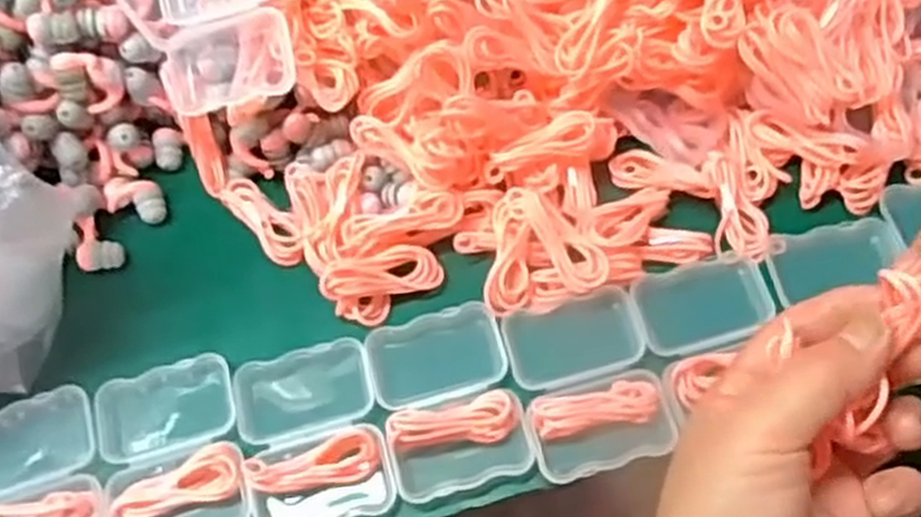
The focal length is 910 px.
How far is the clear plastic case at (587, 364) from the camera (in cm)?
36.8
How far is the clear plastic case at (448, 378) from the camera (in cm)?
37.0
